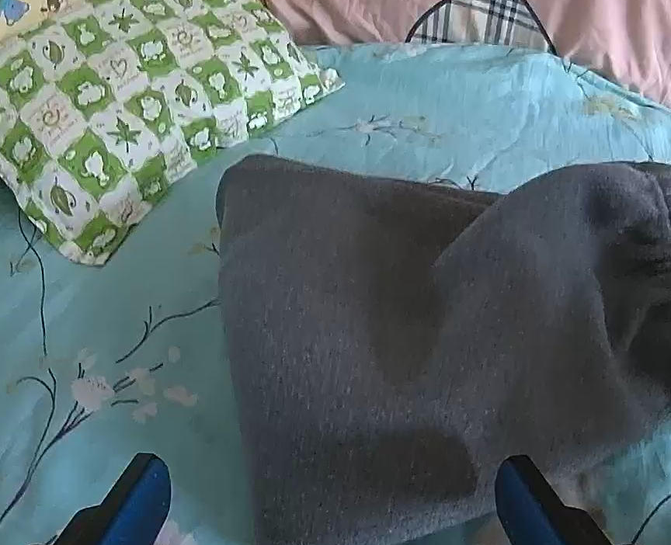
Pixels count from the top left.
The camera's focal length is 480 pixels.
How far away from the viewer does the spot at pixel (88, 133) sit, in mm? Reply in plain English. The depth is 316 mm.
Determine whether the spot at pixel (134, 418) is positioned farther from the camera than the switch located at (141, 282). This photo doesn't show any switch.
How far is the spot at pixel (434, 210) from where the picture was taken, in mm? Reply in plain English. That's 203 mm.
